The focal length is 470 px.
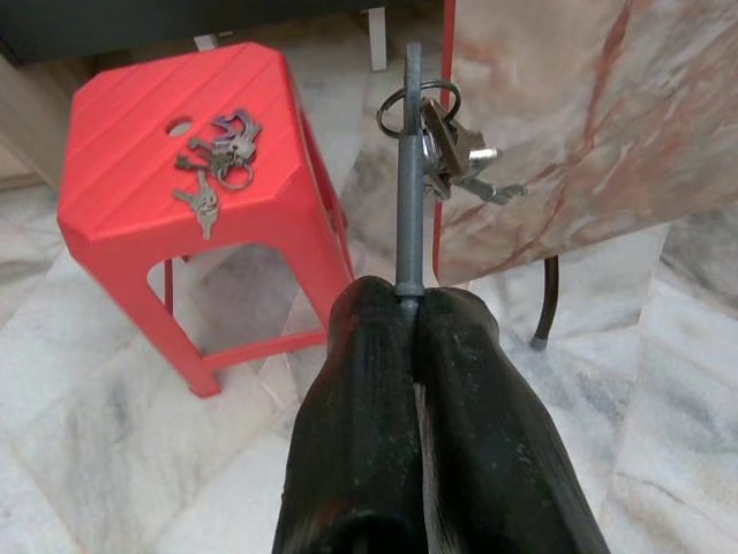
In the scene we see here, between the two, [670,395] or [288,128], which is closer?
[288,128]

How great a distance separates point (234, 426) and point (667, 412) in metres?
0.73

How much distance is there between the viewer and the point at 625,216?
61.7 cm

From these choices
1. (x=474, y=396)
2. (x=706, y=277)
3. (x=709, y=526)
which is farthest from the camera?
(x=706, y=277)

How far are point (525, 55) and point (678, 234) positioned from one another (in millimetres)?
756

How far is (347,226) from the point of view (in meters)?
0.98

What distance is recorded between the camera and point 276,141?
0.51 metres

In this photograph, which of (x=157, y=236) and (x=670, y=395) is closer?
(x=157, y=236)

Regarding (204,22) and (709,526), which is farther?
(204,22)

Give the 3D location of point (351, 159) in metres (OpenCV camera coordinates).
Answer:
(-0.048, -0.269, 1.062)

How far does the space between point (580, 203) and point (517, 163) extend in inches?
5.73

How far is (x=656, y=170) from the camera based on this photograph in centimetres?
54.5

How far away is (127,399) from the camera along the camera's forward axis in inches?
32.98

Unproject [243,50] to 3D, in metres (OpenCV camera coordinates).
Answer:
(-0.163, -0.290, 0.591)

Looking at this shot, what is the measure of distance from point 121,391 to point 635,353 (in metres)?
0.93

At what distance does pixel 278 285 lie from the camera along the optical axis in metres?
0.92

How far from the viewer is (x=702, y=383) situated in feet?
2.59

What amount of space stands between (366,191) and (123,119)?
1.798 feet

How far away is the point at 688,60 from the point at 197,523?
0.88 m

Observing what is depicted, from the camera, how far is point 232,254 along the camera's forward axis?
96.2 centimetres

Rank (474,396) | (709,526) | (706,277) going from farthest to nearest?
(706,277) > (709,526) > (474,396)

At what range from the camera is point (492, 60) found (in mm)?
352

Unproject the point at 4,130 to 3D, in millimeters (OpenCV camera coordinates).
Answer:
(-704, -282, 889)
